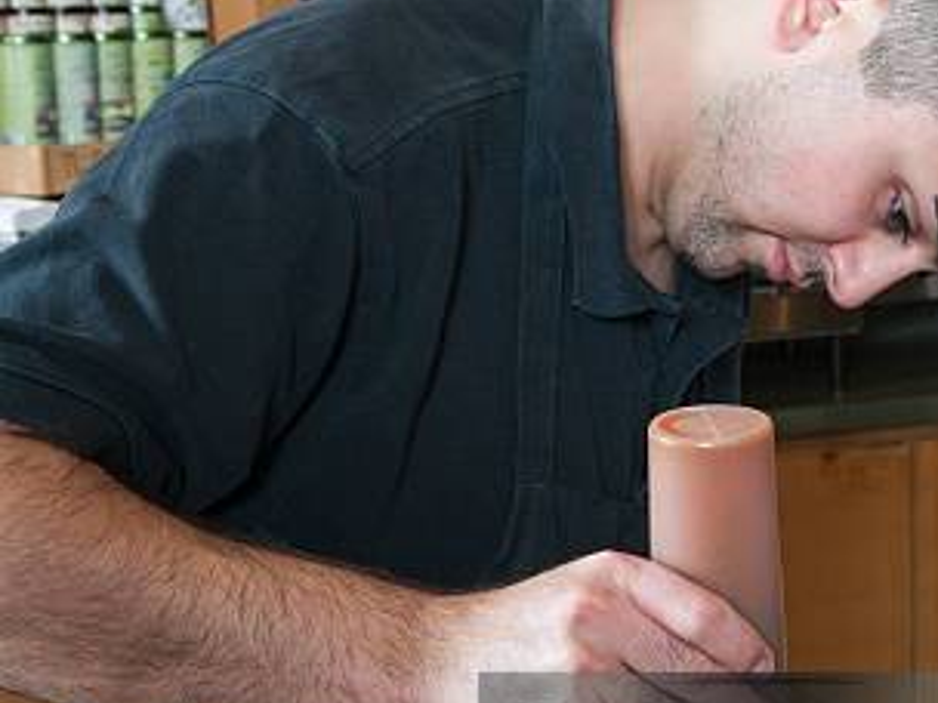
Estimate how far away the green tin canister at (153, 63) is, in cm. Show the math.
Edge pixels: (142, 8), (144, 115)
Actual size ≈ 14.1 cm
Apparent size = √((144 - 142)² + (115 - 8)²) = 107 px
Focal length ≈ 2040 px
Depth = focal length · actual size / apparent size = 2040 · 14.1 / 107 = 268.8 cm
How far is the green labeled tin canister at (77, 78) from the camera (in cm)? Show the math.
Edge pixels: (73, 9), (79, 147)
Actual size ≈ 17.5 cm
Apparent size = √((79 - 73)² + (147 - 9)²) = 138 px
Depth = focal length · actual size / apparent size = 2040 · 17.5 / 138 = 258.7 cm
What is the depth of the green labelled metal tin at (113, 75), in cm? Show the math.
Edge pixels: (106, 6), (115, 140)
Actual size ≈ 17.3 cm
Apparent size = √((115 - 106)² + (140 - 6)²) = 134 px
Depth = focal length · actual size / apparent size = 2040 · 17.3 / 134 = 263.4 cm
